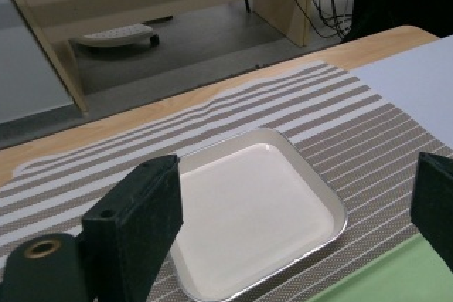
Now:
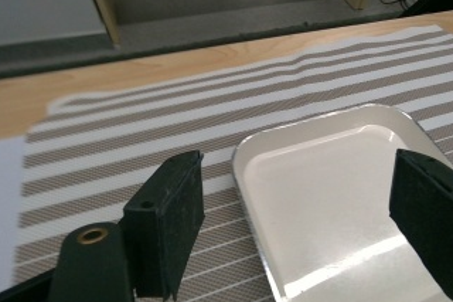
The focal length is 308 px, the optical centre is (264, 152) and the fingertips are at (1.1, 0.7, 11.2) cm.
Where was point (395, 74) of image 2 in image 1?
[280, 103]
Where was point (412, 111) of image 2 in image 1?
[290, 129]
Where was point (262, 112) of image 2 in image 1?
[175, 148]
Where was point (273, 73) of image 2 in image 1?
[188, 117]
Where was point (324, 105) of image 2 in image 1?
[223, 135]
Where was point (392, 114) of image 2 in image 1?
[271, 134]
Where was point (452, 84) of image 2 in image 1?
[323, 103]
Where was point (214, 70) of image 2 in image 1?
[144, 123]
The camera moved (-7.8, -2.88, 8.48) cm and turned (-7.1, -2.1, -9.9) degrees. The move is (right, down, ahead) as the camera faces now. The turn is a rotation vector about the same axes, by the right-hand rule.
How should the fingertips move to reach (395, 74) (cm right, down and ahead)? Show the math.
In image 1: (280, 103)
Lens distortion: small
With the camera's turn undone = (280, 103) rotated by (7.1, 2.1, 9.9) degrees = (304, 67)
Disparity in x = 304 − 395 = -91 px
Pixels from centre = 304 − 264 = 40 px
Depth = (focal length × move right − pixels from centre × move ahead) / disparity = (308 × (-7.8) − 40 × 8.48) / (-91) = (-2402.4 − 339.2) / (-91) = -2741.6 / (-91) = 30.1 cm
Right of the camera ≈ 13.0 cm
Down from the camera ≈ -7.7 cm
From the fingertips = (right, down, depth) − fingertips = (13.0, -7.7, 30.1) − (1.1, 0.7, 11.2) = (11.9, -8.4, 18.9) cm
Between the fingers? no
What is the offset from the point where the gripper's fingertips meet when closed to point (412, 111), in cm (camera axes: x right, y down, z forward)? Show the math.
In image 1: (290, 129)
Lens distortion: small
With the camera's turn undone = (290, 129) rotated by (7.1, 2.1, 9.9) degrees = (309, 96)
Disparity in x = 309 − 412 = -103 px
Pixels from centre = 309 − 264 = 45 px
Depth = (focal length × move right − pixels from centre × move ahead) / disparity = (308 × (-7.8) − 45 × 8.48) / (-103) = (-2402.4 − 381.6) / (-103) = -2784 / (-103) = 27.0 cm
Right of the camera = (x − centre x) × depth / focal length = (412 − 264) × 27.0 / 308 = 13.0 cm
Down from the camera = (y − centre y) × depth / focal length = (111 − 152) × 27.0 / 308 = -3.6 cm
From the fingertips = (right, down, depth) − fingertips = (13.0, -3.6, 27.0) − (1.1, 0.7, 11.2) = (11.9, -4.3, 15.8) cm
Between the fingers? no
